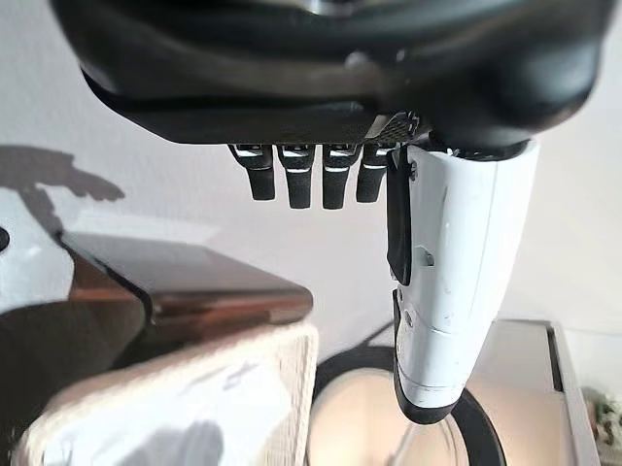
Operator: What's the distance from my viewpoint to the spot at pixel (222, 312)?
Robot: 35.7 centimetres
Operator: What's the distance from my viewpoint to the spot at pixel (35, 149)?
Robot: 46.7 centimetres
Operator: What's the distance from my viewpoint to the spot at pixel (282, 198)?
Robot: 86.3 centimetres
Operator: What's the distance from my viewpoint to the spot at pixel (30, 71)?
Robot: 45.2 centimetres
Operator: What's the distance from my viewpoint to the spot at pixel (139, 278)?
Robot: 36.8 centimetres
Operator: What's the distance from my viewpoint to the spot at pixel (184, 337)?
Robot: 32.5 centimetres
